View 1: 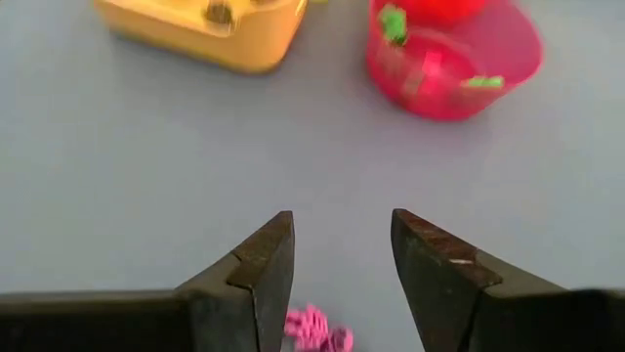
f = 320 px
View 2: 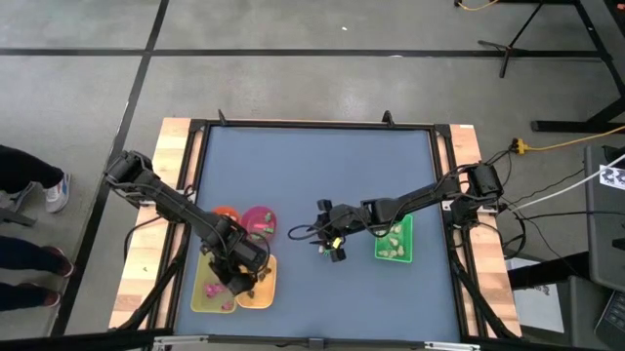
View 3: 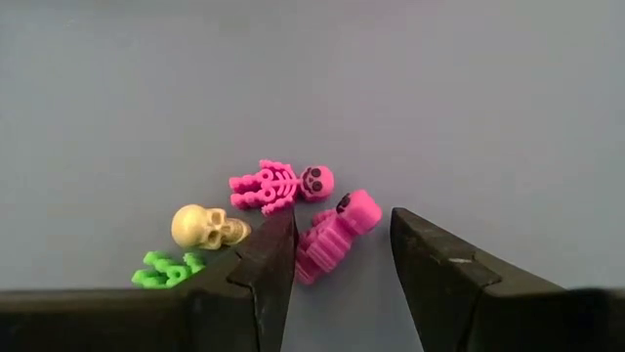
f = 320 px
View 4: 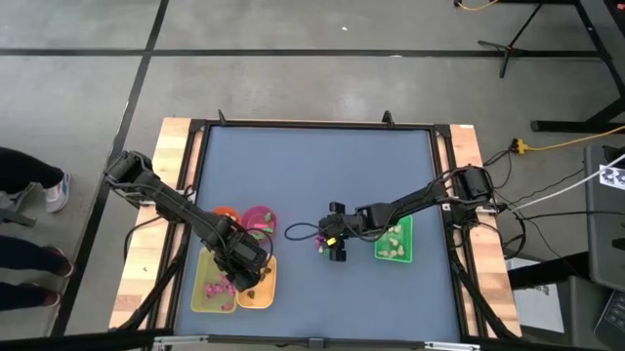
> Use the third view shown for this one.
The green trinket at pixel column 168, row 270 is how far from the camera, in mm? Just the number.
98
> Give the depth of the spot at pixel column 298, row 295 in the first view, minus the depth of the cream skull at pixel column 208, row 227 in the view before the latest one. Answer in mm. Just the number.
61
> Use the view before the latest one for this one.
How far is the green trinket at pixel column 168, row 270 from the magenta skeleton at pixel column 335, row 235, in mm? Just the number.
53
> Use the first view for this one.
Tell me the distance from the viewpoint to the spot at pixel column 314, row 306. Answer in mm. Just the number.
157
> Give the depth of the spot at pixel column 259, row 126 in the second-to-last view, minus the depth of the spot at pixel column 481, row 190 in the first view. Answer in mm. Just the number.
-84
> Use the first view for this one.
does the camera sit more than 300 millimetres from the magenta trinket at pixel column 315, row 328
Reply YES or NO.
NO
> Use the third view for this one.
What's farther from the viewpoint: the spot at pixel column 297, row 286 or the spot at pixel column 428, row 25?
spot at pixel column 428, row 25
